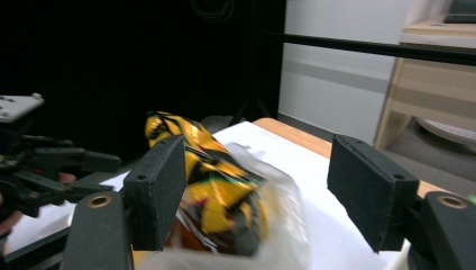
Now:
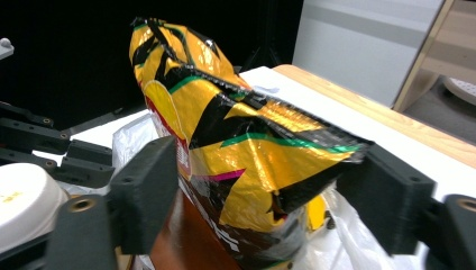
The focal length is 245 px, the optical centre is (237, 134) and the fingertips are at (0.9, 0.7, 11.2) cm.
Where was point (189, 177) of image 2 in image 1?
[186, 206]
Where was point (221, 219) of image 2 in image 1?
[203, 228]
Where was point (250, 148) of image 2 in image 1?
[212, 185]
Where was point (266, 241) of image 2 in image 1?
[230, 239]
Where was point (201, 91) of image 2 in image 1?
[188, 157]
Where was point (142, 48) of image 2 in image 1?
[153, 130]
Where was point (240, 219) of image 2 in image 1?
[212, 224]
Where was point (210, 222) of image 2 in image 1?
[198, 234]
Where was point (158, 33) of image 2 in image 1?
[164, 122]
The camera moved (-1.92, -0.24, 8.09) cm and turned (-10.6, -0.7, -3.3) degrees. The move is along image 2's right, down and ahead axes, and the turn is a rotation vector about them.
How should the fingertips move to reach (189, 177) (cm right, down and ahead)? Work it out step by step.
Match in image 1: (186, 206)
Lens distortion: small
Without the rotation = (186, 206) rotated by (10.6, 0.7, 3.3) degrees = (188, 156)
Disparity in y = 156 - 177 = -21 px
Pixels from centre = 156 - 134 = 22 px
Depth = (focal length * move down - pixels from centre * move ahead) / disparity = (245 * (-0.24) - 22 * 8.09) / (-21) = (-58.8 - 177.98) / (-21) = -236.78 / (-21) = 11.3 cm
Right of the camera = (x - centre x) * depth / focal length = (189 - 237) * 11.3 / 245 = -2.2 cm
Down from the camera = (y - centre y) * depth / focal length = (177 - 134) * 11.3 / 245 = 2.0 cm
From the fingertips = (right, down, depth) - fingertips = (-2.2, 2.0, 11.3) - (0.9, 0.7, 11.2) = (-3.1, 1.3, 0.1) cm
Between the fingers? maybe
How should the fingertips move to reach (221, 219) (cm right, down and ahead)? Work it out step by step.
Match in image 1: (203, 228)
Lens distortion: small
Without the rotation = (203, 228) rotated by (10.6, 0.7, 3.3) degrees = (204, 177)
Disparity in y = 177 - 219 = -42 px
Pixels from centre = 177 - 134 = 43 px
Depth = (focal length * move down - pixels from centre * move ahead) / disparity = (245 * (-0.24) - 43 * 8.09) / (-42) = (-58.8 - 347.87) / (-42) = -406.67 / (-42) = 9.7 cm
Right of the camera = (x - centre x) * depth / focal length = (221 - 237) * 9.7 / 245 = -0.6 cm
Down from the camera = (y - centre y) * depth / focal length = (219 - 134) * 9.7 / 245 = 3.4 cm
From the fingertips = (right, down, depth) - fingertips = (-0.6, 3.4, 9.7) - (0.9, 0.7, 11.2) = (-1.5, 2.7, -1.5) cm
Between the fingers? no
